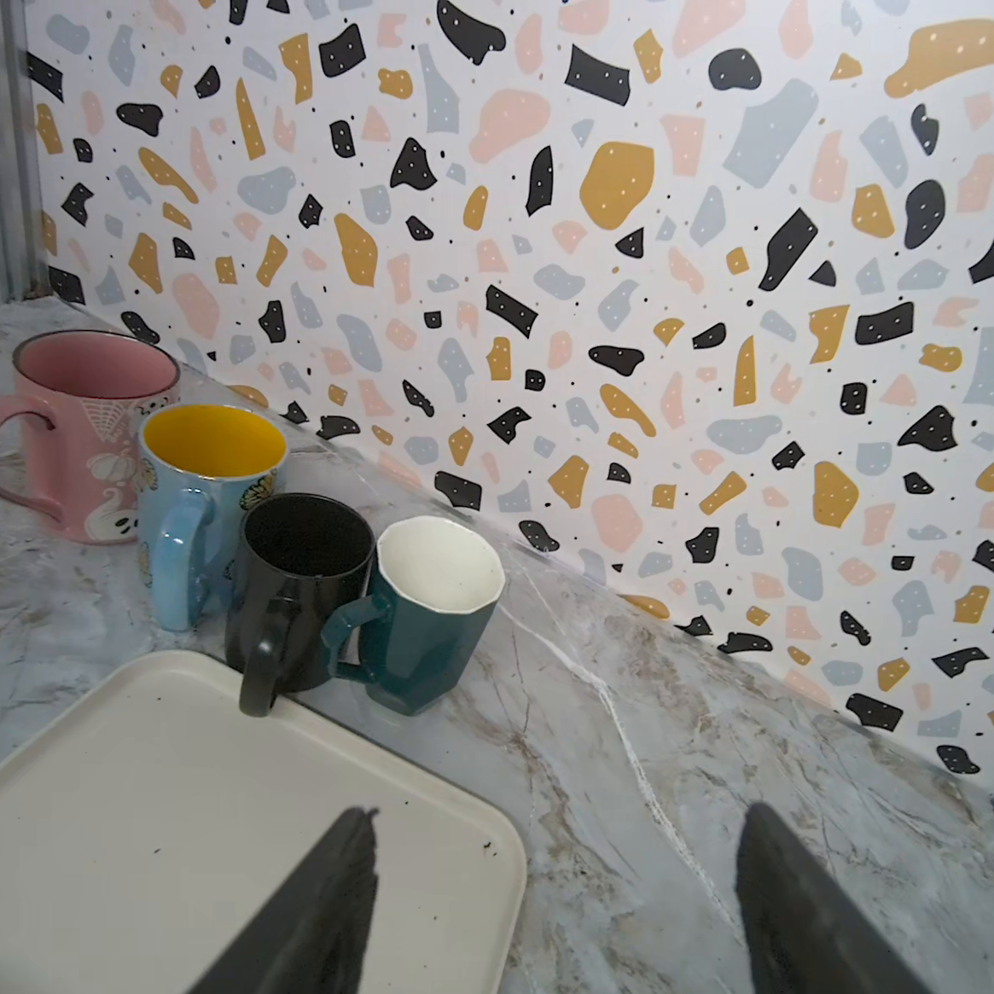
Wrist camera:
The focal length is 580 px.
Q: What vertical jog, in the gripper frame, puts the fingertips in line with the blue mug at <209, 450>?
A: Down 6.2 centimetres.
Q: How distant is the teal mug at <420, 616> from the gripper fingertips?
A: 25.8 centimetres.
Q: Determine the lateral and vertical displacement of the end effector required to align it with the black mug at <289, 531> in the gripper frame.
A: Left 18.0 centimetres / down 10.4 centimetres.
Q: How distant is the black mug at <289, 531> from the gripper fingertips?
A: 35.4 centimetres.
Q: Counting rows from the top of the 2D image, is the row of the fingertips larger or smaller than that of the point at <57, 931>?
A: Smaller.
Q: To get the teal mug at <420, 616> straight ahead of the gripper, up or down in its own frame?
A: Down.
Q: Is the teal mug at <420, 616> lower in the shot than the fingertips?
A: No.
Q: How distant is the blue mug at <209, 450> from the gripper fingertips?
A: 40.8 centimetres.
